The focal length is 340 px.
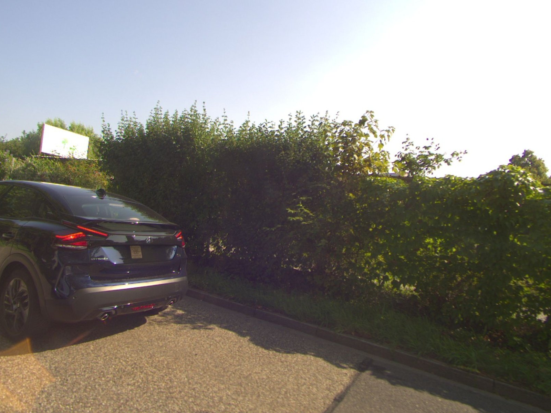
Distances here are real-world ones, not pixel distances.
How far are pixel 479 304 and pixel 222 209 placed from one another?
4.83 metres

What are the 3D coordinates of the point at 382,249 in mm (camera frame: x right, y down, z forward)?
(1646, 641, 5271)

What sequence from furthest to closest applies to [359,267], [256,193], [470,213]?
1. [256,193]
2. [359,267]
3. [470,213]

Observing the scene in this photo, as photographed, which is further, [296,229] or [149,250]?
[296,229]

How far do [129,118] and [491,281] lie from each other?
816cm

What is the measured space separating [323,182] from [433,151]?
1934 millimetres

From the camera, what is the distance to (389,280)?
17.3ft

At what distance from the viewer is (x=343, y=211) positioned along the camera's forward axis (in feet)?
18.4

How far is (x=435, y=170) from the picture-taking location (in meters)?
4.98

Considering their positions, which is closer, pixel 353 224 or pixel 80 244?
pixel 80 244

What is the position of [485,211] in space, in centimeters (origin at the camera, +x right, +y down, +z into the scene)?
(304, 6, 499)

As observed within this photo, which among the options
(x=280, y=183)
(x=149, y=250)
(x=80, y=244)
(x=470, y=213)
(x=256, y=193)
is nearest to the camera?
(x=80, y=244)

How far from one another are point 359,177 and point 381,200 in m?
0.66

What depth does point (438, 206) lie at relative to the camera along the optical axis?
522 centimetres

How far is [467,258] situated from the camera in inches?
192

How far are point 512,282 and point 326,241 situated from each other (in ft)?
8.41

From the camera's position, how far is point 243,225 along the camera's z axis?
21.2 ft

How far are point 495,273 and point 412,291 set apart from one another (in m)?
1.50

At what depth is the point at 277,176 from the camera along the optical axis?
6.11 m

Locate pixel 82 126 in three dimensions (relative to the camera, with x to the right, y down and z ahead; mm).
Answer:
(-27793, -11149, 48821)

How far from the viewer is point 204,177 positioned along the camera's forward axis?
729 cm

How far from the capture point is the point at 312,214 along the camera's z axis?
626 cm

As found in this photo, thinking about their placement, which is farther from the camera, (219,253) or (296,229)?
(219,253)
